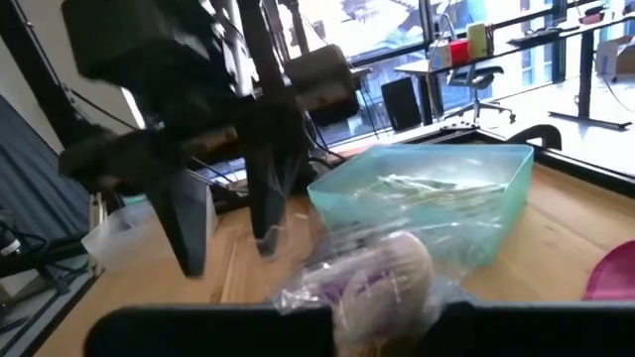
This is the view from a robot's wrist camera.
d_depth(the spot at pixel (589, 55), the spot at pixel (531, 281))	7.3 ft
the spot at pixel (374, 121) distance from viewpoint	11.8 ft
true distance the spot at pixel (613, 116) to the spot at pixel (57, 107)	11.3 ft
the spot at pixel (168, 248) camera depth	1.7 ft
camera range gap the spot at pixel (613, 116) over the spot at pixel (57, 107)	6.6 ft
